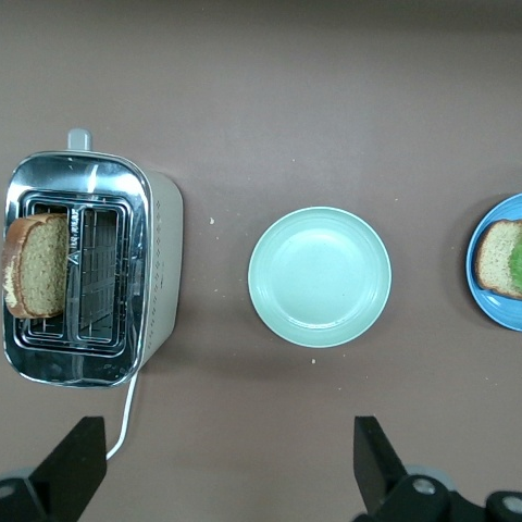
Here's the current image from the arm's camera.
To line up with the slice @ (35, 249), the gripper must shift left.
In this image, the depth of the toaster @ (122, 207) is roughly 0.424m.
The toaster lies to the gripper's left.
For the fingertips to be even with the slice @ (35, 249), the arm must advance 0.247m.
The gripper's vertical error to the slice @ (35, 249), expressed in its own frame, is 0.057m up.
